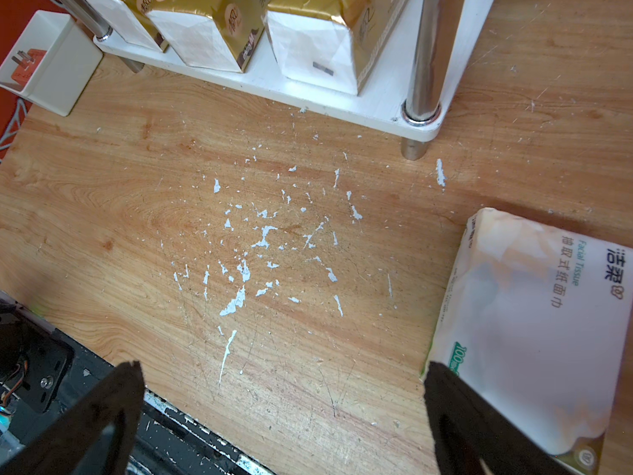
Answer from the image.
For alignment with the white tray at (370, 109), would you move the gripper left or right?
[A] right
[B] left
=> [A] right
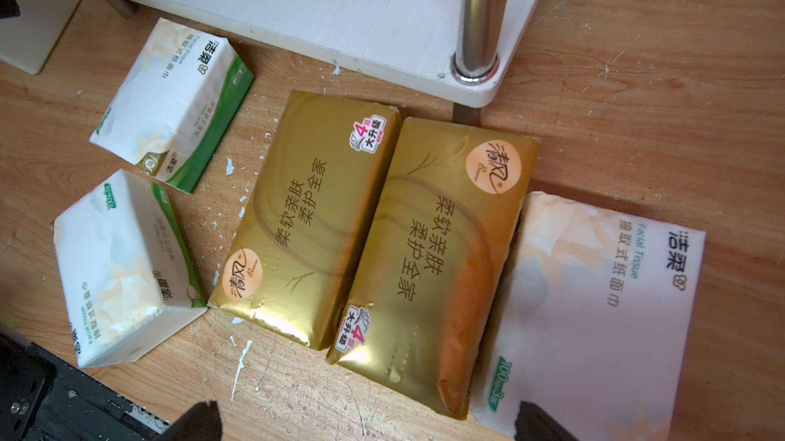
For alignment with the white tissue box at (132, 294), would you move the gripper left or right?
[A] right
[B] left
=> [B] left
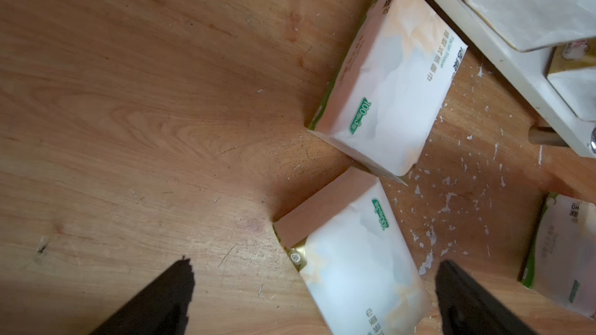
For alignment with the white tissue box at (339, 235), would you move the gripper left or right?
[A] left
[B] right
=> [B] right
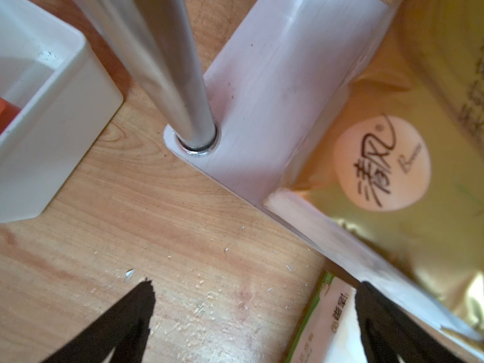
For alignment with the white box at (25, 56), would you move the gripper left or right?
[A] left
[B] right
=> [A] left
